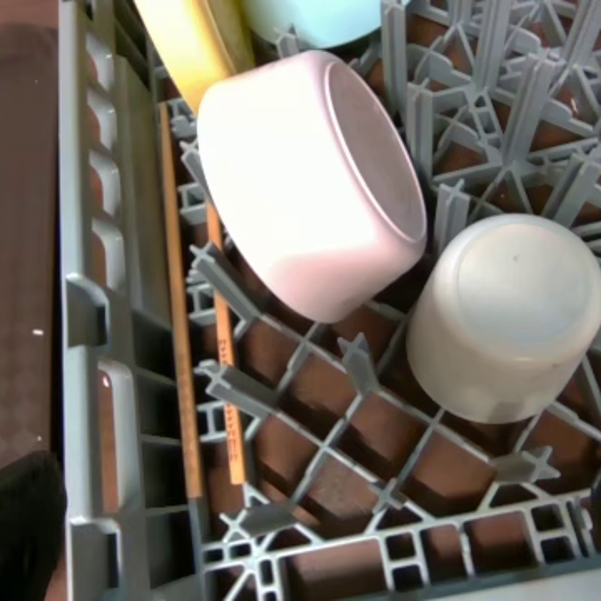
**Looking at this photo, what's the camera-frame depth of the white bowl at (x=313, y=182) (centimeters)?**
About 19.0 centimeters

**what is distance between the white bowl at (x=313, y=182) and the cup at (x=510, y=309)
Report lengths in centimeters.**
About 8.0 centimeters

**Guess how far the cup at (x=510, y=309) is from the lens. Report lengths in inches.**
About 7.1 inches

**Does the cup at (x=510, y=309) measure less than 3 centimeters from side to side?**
No

